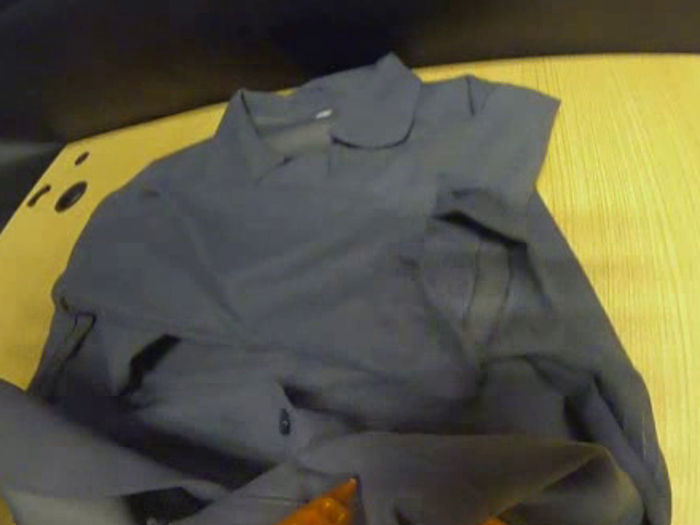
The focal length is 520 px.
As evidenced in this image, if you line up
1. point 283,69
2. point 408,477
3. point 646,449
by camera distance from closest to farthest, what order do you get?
1. point 408,477
2. point 646,449
3. point 283,69

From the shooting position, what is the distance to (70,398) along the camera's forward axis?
0.318 m

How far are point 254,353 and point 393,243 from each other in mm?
116

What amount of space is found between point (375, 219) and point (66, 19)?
38.3 centimetres

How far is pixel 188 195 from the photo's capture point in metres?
0.443

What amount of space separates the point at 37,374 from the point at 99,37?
365 mm

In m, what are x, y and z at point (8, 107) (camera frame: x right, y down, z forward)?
(-0.468, -0.238, 0.554)

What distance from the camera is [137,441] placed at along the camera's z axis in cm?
25.7

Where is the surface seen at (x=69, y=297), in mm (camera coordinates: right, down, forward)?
(-209, 29, 339)

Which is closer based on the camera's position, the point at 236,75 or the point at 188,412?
the point at 188,412

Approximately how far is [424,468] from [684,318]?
0.657 ft

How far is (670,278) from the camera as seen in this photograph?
26.1 centimetres

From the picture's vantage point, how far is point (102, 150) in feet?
2.100

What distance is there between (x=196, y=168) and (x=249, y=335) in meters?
0.259

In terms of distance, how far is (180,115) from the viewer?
608mm

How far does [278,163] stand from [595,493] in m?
0.394

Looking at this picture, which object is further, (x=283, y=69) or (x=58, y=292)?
(x=283, y=69)

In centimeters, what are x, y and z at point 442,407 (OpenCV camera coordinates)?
(4.6, 8.3, 24.5)

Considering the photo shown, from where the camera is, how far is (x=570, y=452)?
13.2 cm

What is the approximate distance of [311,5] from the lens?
1.284ft

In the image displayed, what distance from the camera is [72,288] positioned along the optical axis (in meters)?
0.345

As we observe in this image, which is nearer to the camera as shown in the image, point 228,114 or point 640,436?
point 640,436

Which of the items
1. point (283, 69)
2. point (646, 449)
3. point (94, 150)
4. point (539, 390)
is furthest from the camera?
point (94, 150)
